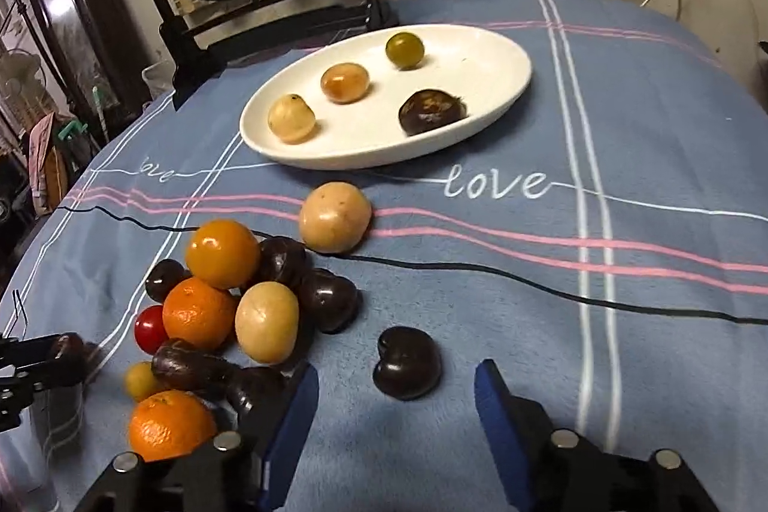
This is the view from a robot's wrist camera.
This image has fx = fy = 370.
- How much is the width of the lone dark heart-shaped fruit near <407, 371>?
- 0.027 m
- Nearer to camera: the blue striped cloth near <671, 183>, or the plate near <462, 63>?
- the blue striped cloth
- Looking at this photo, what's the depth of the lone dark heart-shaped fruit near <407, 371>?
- 0.144 m
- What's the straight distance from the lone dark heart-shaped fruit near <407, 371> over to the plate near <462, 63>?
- 0.308 m
